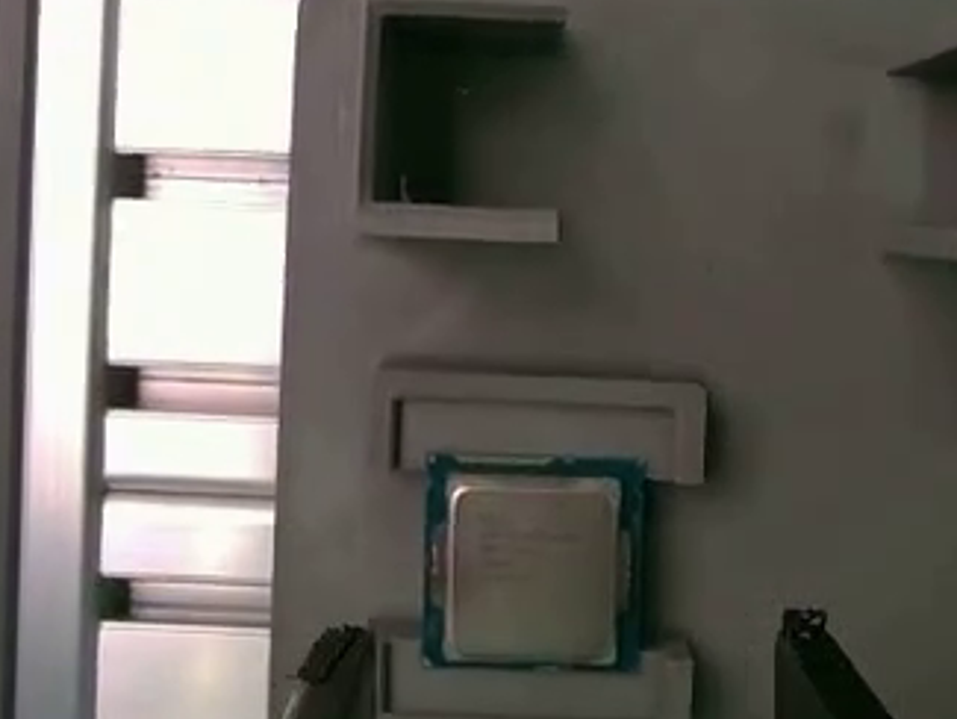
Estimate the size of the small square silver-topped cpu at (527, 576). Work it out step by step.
Physical span ≈ 3.3 cm
Edges: (524, 665), (532, 476)
Span in the image = √((532 - 524)² + (665 - 476)²) = 189 px
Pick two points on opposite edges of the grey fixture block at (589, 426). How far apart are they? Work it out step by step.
Physical span ≈ 5.6 cm
Edges: (379, 417), (706, 432)
Span in the image = √((706 - 379)² + (432 - 417)²) = 327 px
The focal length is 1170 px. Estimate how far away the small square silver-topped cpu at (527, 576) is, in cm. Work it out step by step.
Depth = focal length × physical span / span in the image = 1170 × 3.3 / 189 = 20.4 cm
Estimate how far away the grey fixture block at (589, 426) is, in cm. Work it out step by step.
Depth = focal length × physical span / span in the image = 1170 × 5.6 / 327 = 20.0 cm
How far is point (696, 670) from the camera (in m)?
0.21
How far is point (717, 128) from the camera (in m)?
0.21
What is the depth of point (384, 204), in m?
0.17
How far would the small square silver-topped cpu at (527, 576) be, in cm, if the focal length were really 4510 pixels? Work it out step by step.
Depth = focal length × physical span / span in the image = 4510 × 3.3 / 189 = 78.7 cm
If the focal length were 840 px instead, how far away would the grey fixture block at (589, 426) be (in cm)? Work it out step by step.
Depth = focal length × physical span / span in the image = 840 × 5.6 / 327 = 14.4 cm
